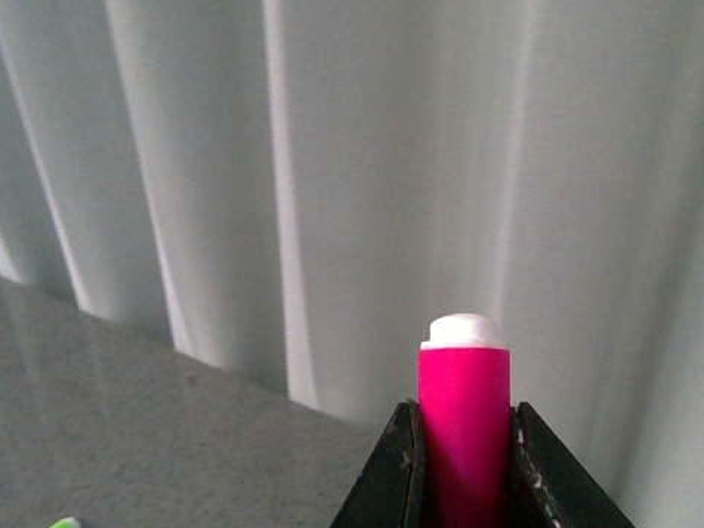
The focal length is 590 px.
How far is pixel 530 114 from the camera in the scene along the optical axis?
0.954 feet

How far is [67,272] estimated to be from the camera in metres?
0.69

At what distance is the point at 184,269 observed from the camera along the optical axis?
21.47 inches

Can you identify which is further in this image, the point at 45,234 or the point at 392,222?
the point at 45,234

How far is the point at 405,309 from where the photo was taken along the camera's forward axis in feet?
1.53

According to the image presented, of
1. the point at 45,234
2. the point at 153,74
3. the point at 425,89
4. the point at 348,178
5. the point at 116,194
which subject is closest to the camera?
the point at 425,89

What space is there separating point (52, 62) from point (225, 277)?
0.23 metres

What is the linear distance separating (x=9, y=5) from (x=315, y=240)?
0.33 metres

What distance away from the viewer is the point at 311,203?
0.42m

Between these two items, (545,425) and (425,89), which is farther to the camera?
(425,89)

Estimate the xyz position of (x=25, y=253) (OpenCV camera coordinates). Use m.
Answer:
(-0.375, -0.011, 0.708)

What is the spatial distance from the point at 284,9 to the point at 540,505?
34.7 centimetres

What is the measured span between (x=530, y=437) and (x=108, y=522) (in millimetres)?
421

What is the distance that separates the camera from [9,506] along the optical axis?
0.44 meters

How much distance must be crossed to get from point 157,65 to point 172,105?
2.9cm

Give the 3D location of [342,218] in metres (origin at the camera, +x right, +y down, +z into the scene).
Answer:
(-0.006, -0.033, 0.425)

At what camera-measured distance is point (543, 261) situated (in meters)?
0.33

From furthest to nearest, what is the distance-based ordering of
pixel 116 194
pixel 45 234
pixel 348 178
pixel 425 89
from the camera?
pixel 45 234 → pixel 116 194 → pixel 348 178 → pixel 425 89

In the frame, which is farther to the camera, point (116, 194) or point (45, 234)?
point (45, 234)

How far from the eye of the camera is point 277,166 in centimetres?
40.9

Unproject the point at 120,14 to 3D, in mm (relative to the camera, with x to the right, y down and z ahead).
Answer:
(-165, -179, 442)

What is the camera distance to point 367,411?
51.5 centimetres

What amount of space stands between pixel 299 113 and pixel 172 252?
214mm
